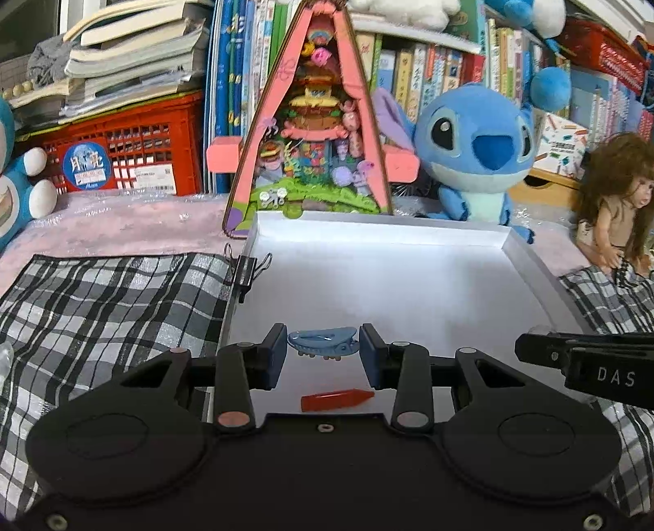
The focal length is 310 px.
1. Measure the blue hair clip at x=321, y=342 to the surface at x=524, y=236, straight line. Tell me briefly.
Around 29.8 cm.
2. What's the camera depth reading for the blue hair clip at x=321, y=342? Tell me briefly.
About 15.2 cm.
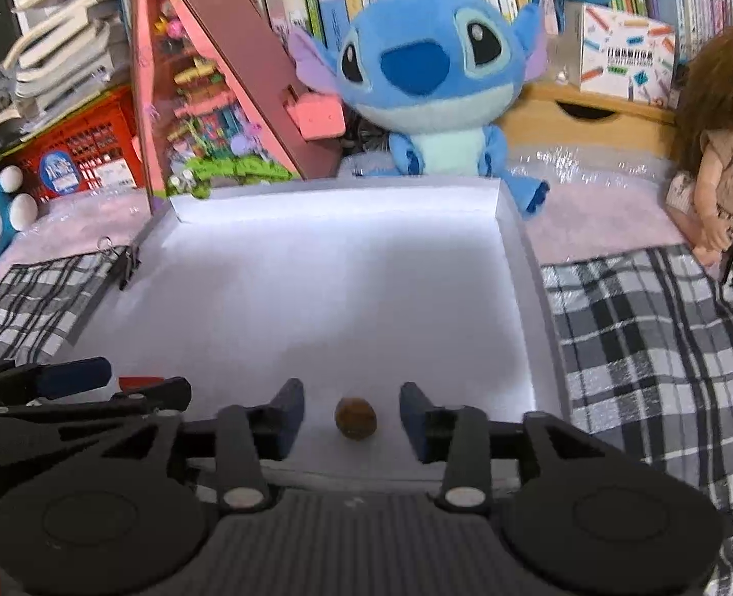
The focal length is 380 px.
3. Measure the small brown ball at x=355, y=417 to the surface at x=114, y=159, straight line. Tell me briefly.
Around 44.3 cm.
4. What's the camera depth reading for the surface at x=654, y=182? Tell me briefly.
About 30.2 cm.
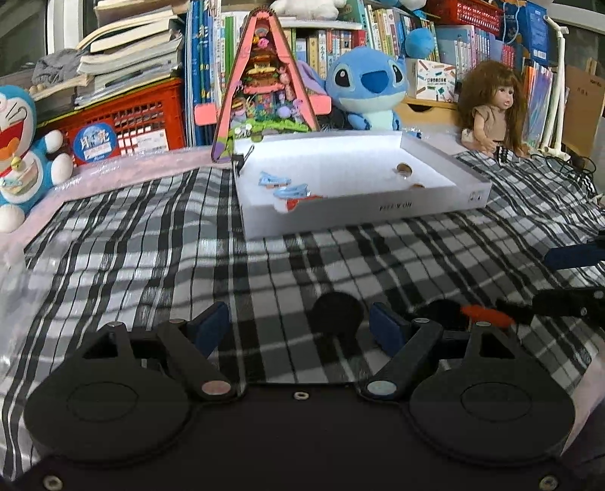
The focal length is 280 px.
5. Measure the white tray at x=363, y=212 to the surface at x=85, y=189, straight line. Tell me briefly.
Around 41.5 cm.
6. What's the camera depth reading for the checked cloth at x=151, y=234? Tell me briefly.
About 24.8 cm.
